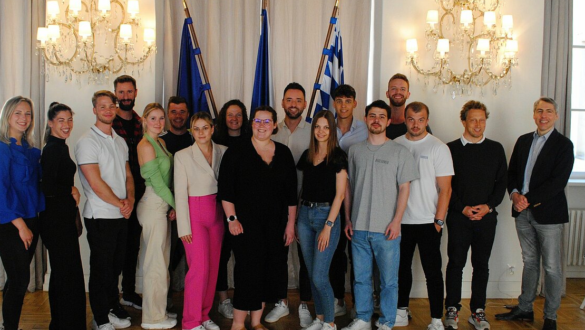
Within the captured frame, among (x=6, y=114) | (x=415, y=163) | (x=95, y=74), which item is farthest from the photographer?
(x=95, y=74)

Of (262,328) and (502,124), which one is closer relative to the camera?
(262,328)

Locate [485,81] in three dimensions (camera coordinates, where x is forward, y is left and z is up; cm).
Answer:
(432, -168, 73)

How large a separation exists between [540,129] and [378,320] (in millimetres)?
1875

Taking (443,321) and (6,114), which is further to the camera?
(443,321)

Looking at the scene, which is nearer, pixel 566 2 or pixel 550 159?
pixel 550 159

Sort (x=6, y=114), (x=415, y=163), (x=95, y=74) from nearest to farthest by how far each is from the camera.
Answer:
(x=6, y=114)
(x=415, y=163)
(x=95, y=74)

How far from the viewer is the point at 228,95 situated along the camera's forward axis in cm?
458

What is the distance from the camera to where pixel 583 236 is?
5.01 meters

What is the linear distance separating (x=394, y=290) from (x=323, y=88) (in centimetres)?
181

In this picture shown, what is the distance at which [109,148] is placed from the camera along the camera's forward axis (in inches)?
126

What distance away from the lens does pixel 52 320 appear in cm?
316

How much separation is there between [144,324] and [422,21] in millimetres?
3375

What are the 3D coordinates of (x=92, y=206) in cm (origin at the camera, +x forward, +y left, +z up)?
(320, 135, -28)

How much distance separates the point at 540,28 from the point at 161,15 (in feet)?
11.1

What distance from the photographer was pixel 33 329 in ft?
11.2

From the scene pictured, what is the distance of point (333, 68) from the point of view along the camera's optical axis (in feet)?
14.1

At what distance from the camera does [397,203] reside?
132 inches

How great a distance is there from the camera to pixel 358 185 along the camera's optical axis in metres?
3.36

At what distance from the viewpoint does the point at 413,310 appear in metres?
4.07

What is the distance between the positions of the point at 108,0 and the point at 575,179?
15.9 ft

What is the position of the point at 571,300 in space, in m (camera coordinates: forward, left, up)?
(4.47, -2.45, -1.19)

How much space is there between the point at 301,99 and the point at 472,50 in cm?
172
